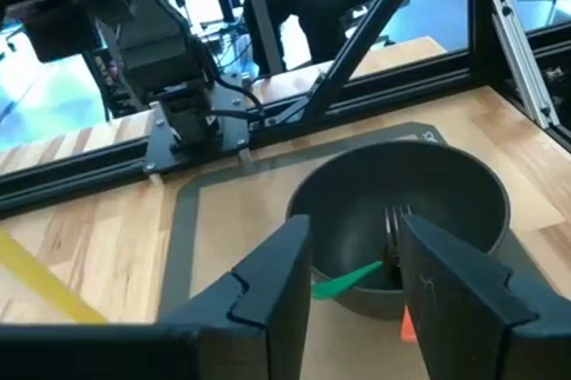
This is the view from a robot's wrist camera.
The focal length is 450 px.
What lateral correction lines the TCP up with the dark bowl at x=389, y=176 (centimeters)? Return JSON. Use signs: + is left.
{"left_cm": -4.9}

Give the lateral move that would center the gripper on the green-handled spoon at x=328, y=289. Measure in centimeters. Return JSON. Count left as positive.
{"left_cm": 0.4}

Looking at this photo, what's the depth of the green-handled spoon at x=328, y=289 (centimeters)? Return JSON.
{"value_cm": 26.2}

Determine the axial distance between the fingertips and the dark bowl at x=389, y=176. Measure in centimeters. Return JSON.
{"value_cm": 25.1}

